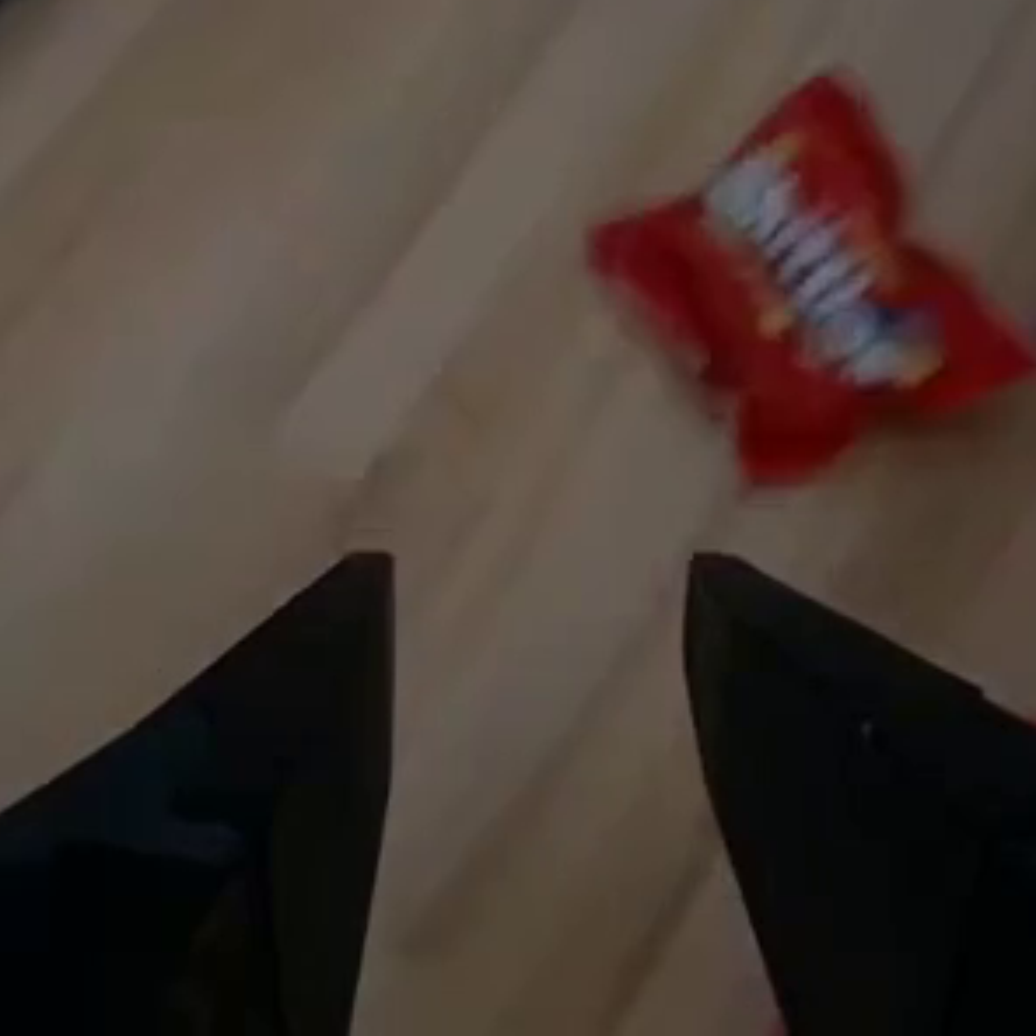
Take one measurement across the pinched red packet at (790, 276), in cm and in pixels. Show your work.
Real size ≈ 6.2 cm
Opposite edges: (722, 173), (885, 418)
Size in the image = sqrt((885 - 722)^2 + (418 - 173)^2) = 294 px
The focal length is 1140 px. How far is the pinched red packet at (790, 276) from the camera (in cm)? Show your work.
Depth = focal length * real size / size in the image = 1140 * 6.2 / 294 = 24.0 cm
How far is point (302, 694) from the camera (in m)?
0.07
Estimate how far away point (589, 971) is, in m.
0.20
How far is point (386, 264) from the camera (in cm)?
25.7
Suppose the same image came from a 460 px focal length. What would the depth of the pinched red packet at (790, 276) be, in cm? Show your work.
Depth = focal length * real size / size in the image = 460 * 6.2 / 294 = 9.7 cm
